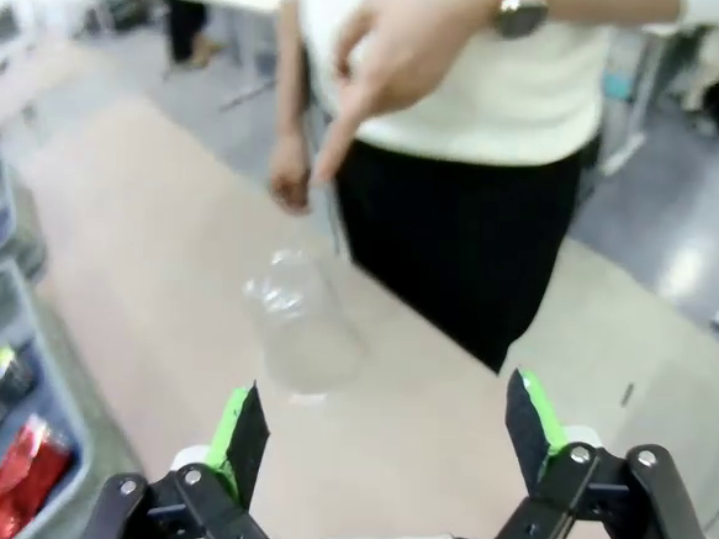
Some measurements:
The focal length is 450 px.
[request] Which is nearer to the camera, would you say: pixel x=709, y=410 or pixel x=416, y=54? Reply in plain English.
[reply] Between pixel x=709, y=410 and pixel x=416, y=54, the one closer to the camera is pixel x=416, y=54.
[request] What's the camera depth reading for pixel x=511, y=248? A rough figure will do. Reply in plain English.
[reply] From where the picture was taken, pixel x=511, y=248 is about 506 millimetres away.
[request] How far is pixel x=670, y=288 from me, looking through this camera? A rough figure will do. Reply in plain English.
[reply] Seen from the camera, pixel x=670, y=288 lies at a depth of 1381 millimetres.
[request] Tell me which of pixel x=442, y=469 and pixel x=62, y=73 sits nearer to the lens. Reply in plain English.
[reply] Of pixel x=62, y=73 and pixel x=442, y=469, the one nearer the lens is pixel x=442, y=469.
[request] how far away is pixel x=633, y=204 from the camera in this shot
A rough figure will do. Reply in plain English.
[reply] The z-distance from the camera to pixel x=633, y=204 is 1669 millimetres.
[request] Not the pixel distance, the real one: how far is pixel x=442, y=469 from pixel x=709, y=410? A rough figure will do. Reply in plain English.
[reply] A straight line from pixel x=442, y=469 to pixel x=709, y=410 would be 1317 millimetres long.
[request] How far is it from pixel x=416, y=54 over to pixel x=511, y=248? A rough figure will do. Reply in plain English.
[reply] The vector from pixel x=416, y=54 to pixel x=511, y=248 has a length of 300 millimetres.
